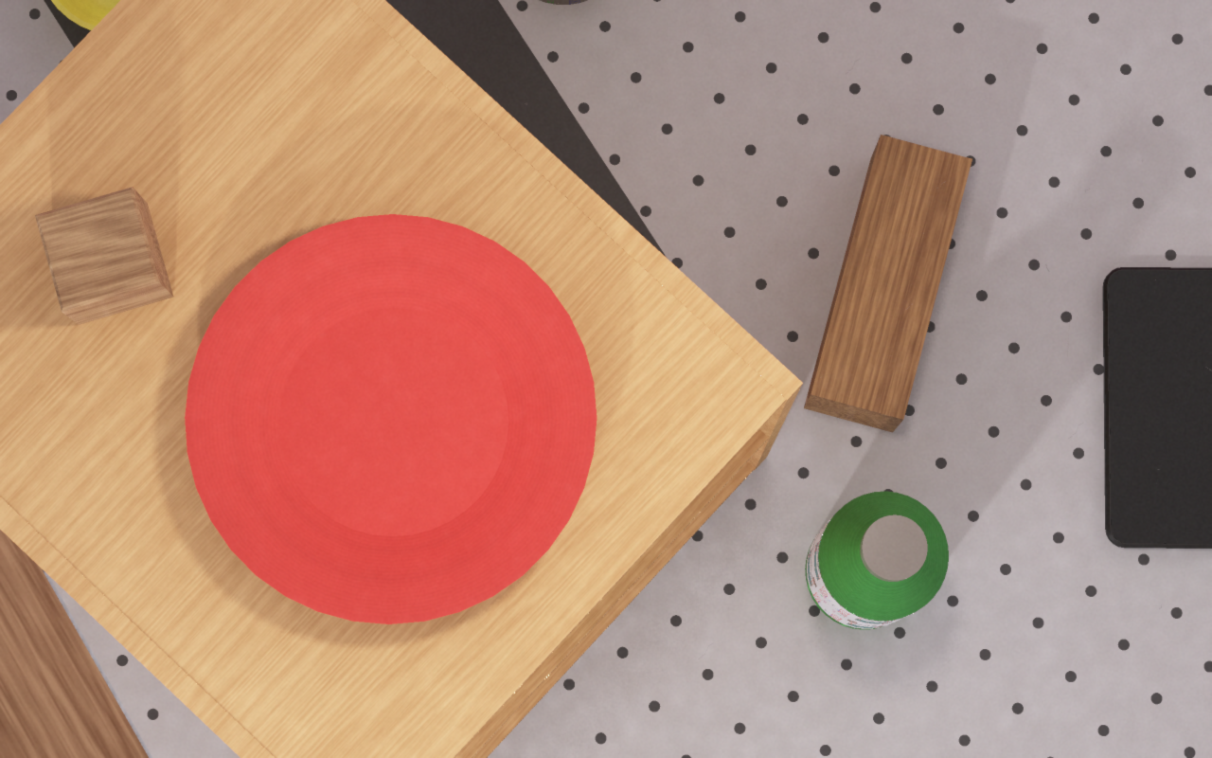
(1) Camera distance of the block at (888, 283), in meters? Tell me briefly.
Solution: The depth of the block at (888, 283) is 1.53 metres.
(2) Identify the one closer to the camera: pixel (853, 646) or the cube at (104, 256). Answer in a sentence.
Solution: Pixel (853, 646) and the cube at (104, 256) differ in depth, and the closer of them is the cube at (104, 256).
(3) The plate at (390, 419) from the cube at (104, 256), distance, in meters? Answer in a sentence.
Solution: The vector from the plate at (390, 419) to the cube at (104, 256) has a length of 0.13 metres.
(4) For this image, determine the depth of pixel (1185, 278). I need it in meters. Tell me briefly.
Solution: The picture puts pixel (1185, 278) at a depth of 1.58 metres.
(5) Please compute the straight-line distance between the bottle at (877, 561) and pixel (133, 268). I need it in meters. Answer in a sentence.
Solution: The bottle at (877, 561) and pixel (133, 268) sit about 0.38 metres from each other.
